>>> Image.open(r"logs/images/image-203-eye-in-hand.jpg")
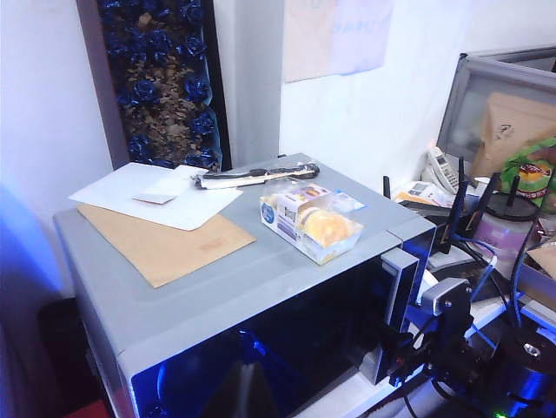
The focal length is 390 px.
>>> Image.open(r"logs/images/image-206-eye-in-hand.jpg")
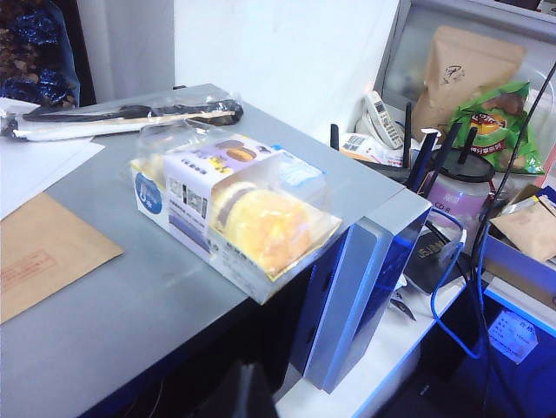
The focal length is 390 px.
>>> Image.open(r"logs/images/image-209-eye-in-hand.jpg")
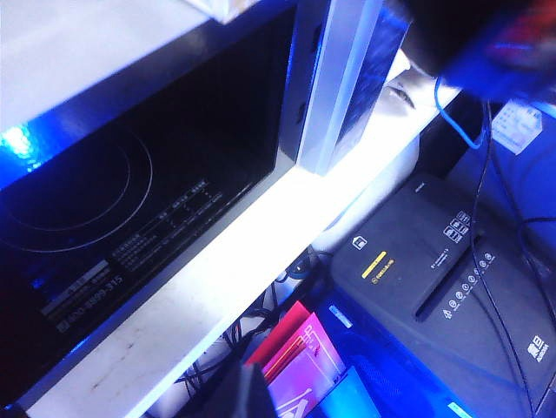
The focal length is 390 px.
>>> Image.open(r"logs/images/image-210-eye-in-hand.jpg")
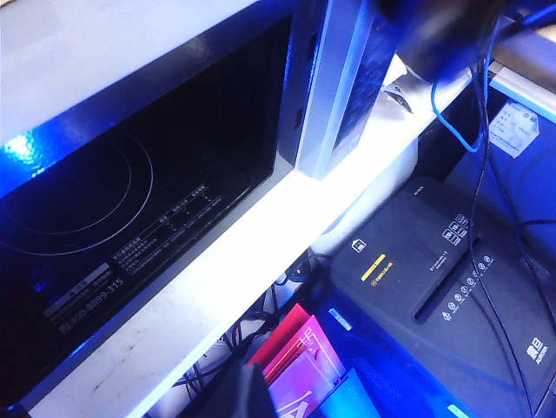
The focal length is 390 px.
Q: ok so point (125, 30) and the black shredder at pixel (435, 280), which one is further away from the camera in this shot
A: The black shredder at pixel (435, 280) is the more distant one.
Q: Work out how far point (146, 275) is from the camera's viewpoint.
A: That's 352 millimetres.
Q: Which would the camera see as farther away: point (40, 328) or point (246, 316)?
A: The farther one is point (246, 316).
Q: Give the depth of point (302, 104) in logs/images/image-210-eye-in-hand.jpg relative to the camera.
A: Roughly 372 millimetres.
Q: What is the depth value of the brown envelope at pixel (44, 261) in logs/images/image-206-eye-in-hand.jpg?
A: Roughly 232 millimetres from the viewpoint.
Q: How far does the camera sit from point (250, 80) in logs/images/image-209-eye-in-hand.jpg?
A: Around 336 millimetres.
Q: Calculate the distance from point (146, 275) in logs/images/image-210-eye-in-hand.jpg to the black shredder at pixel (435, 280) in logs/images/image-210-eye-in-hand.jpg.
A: Around 525 millimetres.
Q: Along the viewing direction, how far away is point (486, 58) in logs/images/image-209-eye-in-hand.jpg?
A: About 114 millimetres.
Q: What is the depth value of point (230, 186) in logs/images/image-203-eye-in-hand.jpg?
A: The depth is 637 millimetres.
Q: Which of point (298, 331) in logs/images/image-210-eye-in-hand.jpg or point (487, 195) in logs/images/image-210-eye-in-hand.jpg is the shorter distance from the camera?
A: That's point (298, 331) in logs/images/image-210-eye-in-hand.jpg.
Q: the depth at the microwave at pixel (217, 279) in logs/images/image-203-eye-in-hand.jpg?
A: Around 449 millimetres.
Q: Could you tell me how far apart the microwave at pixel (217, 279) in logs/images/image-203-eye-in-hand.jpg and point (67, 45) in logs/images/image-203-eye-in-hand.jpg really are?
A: ~566 millimetres
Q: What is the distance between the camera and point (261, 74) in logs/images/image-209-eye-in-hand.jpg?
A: About 321 millimetres.
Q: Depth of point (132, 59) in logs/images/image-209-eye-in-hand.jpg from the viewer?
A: Estimated at 175 millimetres.
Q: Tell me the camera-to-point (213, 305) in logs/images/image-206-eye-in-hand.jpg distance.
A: 231 millimetres from the camera.
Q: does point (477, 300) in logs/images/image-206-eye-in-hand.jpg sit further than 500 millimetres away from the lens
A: Yes.
